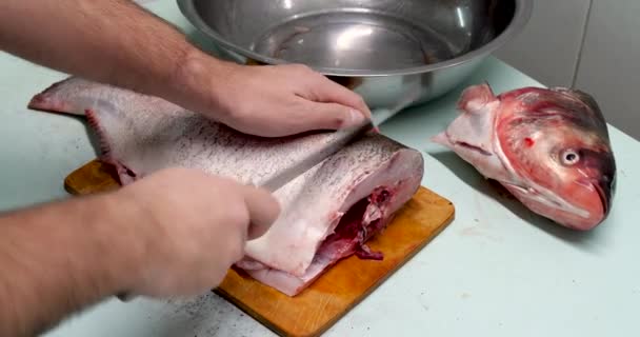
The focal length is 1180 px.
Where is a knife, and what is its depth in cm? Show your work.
Location: (327, 151)
Edge pixels: (117, 296), (420, 87)
Apparent size = √((420 - 117)² + (296 - 87)²) = 368 px
True size ≈ 34.4 cm
Distance = focal length × true size / apparent size = 1180 × 34.4 / 368 = 110.3 cm
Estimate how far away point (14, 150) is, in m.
1.21
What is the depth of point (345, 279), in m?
1.08
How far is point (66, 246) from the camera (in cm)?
83.5
